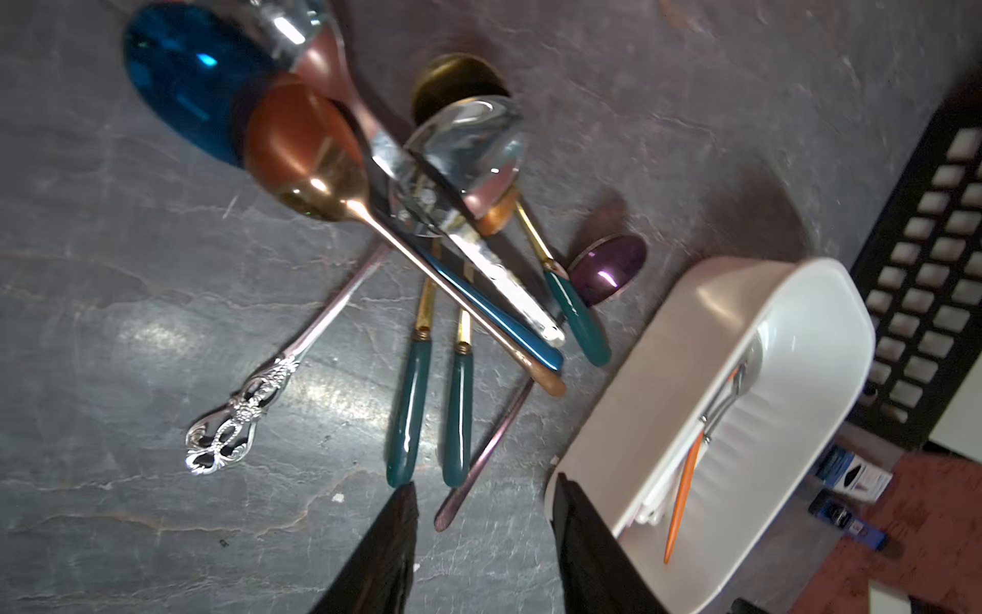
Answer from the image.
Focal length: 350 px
Q: in the gripper's own frame, how should the end effector translate to align with the spoon at (605, 267)?
Answer: 64 mm to the right / 20 mm up
The spoon at (605, 267): still ahead of the fingertips after they advance 300 mm in the direction they face?
Answer: nope
